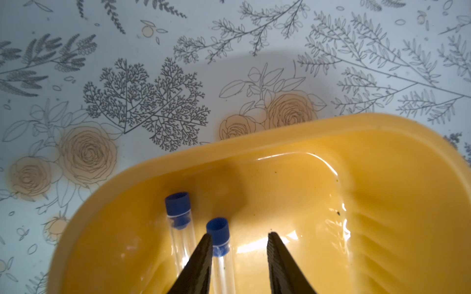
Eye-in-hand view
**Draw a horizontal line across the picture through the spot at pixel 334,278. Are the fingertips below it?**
no

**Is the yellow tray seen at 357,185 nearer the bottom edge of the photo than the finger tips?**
no

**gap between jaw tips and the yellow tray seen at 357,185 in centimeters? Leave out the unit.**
8.7

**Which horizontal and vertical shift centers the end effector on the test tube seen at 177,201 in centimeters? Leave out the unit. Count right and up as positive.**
-4.1, +0.7

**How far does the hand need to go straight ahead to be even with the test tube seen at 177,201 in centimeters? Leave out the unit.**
2.1

